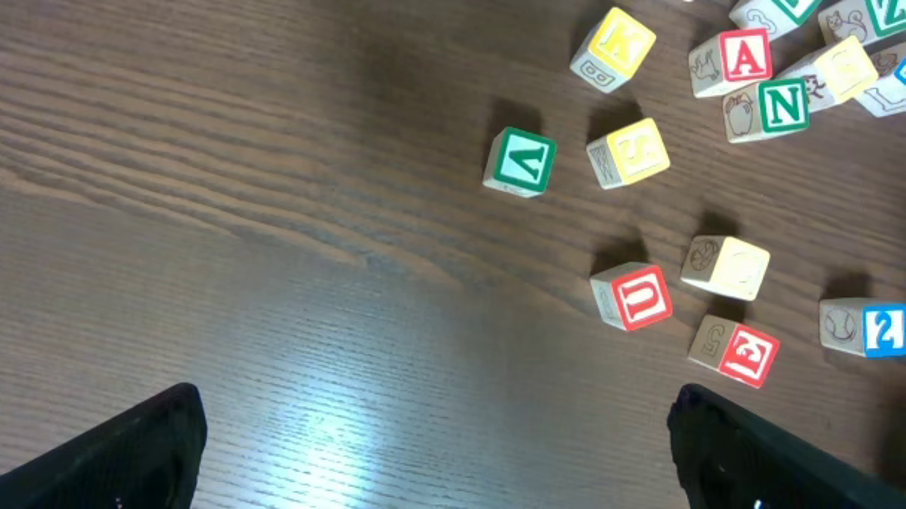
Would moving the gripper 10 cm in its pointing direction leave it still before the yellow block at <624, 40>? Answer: yes
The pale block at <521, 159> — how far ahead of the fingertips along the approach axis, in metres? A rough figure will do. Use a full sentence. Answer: Along where the gripper points, the separation between its tips and the pale block at <521, 159> is 0.19 m.
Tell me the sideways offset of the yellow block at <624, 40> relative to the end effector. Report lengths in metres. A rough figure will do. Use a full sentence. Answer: The side offset from the fingertips to the yellow block at <624, 40> works out to 0.11 m to the right.
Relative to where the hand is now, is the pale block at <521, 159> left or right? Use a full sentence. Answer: The side of the gripper that the pale block at <521, 159> is on is the right.
